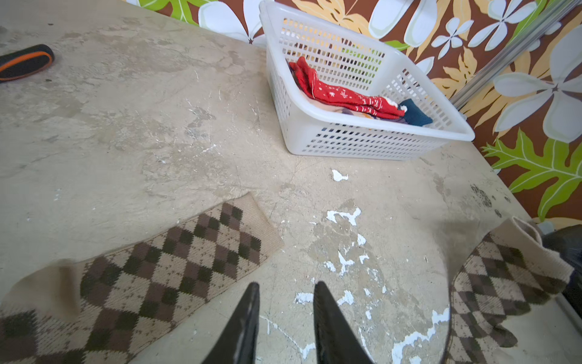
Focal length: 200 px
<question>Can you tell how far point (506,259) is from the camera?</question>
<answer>247 millimetres</answer>
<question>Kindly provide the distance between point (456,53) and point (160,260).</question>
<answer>842 millimetres</answer>
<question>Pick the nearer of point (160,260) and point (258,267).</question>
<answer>point (160,260)</answer>
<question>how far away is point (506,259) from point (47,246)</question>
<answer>467 millimetres</answer>
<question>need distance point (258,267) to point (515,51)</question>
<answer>894 millimetres</answer>
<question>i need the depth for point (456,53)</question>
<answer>598 millimetres</answer>
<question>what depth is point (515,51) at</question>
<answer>588 millimetres</answer>
